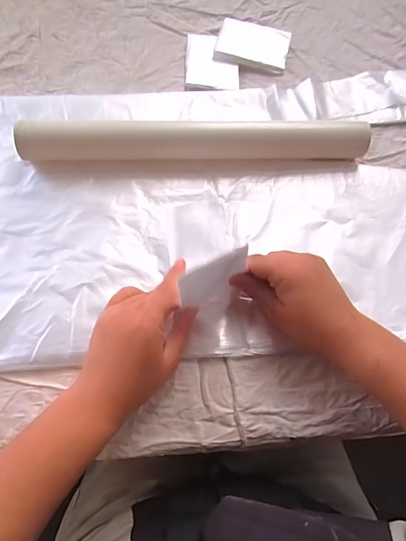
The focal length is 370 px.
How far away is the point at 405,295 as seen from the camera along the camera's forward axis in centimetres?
36.3

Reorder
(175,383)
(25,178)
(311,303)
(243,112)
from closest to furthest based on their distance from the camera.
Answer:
(311,303) < (175,383) < (25,178) < (243,112)

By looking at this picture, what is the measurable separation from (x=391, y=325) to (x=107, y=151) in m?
0.334

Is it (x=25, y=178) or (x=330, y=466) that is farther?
(x=330, y=466)

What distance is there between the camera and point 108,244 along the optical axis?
1.206ft

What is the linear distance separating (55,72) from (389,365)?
0.472m

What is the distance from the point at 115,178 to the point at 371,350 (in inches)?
11.50

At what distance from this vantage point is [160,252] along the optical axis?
36.7 centimetres

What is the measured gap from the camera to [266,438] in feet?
1.079

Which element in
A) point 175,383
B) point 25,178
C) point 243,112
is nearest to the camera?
point 175,383

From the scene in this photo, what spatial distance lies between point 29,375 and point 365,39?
0.564m

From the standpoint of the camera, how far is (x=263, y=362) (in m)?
0.343

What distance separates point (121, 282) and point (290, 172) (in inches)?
8.56

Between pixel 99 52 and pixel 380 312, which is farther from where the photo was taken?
pixel 99 52

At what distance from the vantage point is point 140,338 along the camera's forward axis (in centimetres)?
28.2

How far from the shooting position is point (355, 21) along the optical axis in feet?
1.641

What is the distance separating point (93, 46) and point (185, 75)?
12.4 centimetres

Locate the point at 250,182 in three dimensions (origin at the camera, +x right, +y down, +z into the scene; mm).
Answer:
(52, -96, 402)

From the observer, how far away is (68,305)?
344mm

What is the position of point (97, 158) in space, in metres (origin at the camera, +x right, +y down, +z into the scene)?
(-0.111, -0.118, 0.391)

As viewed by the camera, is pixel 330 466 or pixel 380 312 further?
pixel 330 466

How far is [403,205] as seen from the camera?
394 mm

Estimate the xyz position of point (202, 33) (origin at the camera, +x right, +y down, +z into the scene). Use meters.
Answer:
(0.000, -0.307, 0.482)
